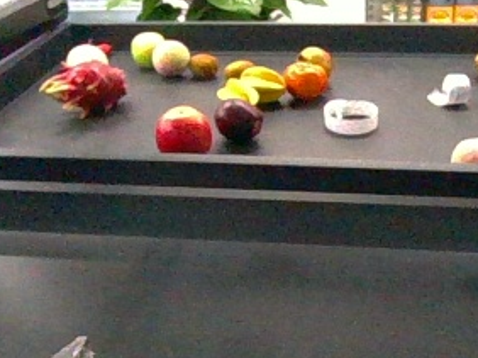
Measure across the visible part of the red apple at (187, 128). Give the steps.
Physical size ≈ 8.8 cm
Edge pixels: (156, 128), (211, 128)
Size in pixels = 211 − 156 = 55 px
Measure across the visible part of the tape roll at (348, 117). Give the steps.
Physical size ≈ 9.5 cm
Edge pixels: (324, 117), (377, 117)
Size in pixels = 377 − 324 = 53 px
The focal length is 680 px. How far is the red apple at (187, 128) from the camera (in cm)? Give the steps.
Distance from the camera = focal length × physical size ÷ size in pixels = 680 × 8.8 ÷ 55 = 108.8 cm
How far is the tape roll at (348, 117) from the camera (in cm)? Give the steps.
Distance from the camera = focal length × physical size ÷ size in pixels = 680 × 9.5 ÷ 53 = 121.9 cm
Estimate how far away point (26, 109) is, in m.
1.316
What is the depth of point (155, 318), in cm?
78.8
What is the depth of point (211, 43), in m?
1.608
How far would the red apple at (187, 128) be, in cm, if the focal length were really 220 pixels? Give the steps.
Distance from the camera = focal length × physical size ÷ size in pixels = 220 × 8.8 ÷ 55 = 35.2 cm
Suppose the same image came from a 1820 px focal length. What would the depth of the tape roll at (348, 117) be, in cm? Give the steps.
Distance from the camera = focal length × physical size ÷ size in pixels = 1820 × 9.5 ÷ 53 = 326.2 cm
